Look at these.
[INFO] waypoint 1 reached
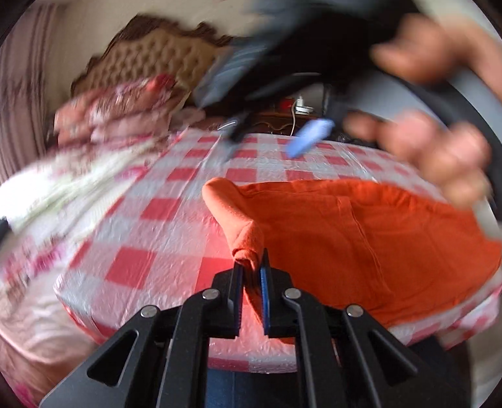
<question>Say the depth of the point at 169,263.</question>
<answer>about 20.8 cm</answer>
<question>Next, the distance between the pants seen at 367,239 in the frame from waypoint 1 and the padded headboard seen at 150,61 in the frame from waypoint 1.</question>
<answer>about 197.0 cm</answer>
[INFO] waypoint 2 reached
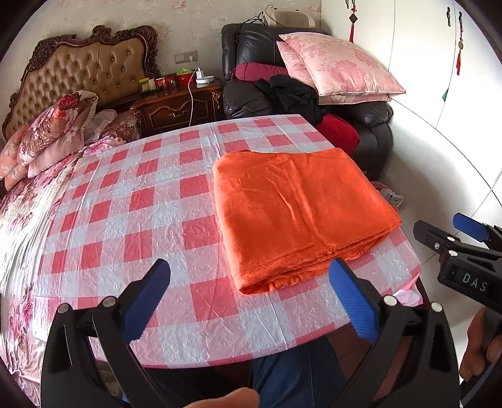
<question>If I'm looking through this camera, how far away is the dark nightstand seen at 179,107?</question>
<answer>about 101.2 cm</answer>
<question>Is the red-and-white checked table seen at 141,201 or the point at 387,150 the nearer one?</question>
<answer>the red-and-white checked table seen at 141,201</answer>
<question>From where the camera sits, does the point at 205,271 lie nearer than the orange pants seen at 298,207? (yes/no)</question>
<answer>yes</answer>
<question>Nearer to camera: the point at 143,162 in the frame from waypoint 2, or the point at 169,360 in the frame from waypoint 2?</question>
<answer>the point at 169,360 in the frame from waypoint 2</answer>
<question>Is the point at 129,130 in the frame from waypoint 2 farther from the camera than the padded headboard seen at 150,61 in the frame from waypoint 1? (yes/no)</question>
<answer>no</answer>
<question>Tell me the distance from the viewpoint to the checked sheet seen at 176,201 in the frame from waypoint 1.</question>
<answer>about 30.9 cm</answer>
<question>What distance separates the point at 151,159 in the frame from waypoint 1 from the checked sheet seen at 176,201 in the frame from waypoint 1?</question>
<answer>about 59.1 cm</answer>
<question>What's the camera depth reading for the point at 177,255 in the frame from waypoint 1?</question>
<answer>about 21.8 cm</answer>
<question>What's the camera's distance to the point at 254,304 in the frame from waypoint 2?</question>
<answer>about 23.6 cm</answer>
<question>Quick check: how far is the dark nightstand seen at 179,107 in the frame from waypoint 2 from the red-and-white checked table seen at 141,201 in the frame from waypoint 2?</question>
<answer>about 90.8 cm</answer>
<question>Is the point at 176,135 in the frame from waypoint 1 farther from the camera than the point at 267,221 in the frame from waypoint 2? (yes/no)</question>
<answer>yes</answer>
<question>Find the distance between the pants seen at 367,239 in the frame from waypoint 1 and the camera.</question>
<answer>about 24.2 cm</answer>
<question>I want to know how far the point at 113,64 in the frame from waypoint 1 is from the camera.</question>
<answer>about 122.9 cm</answer>
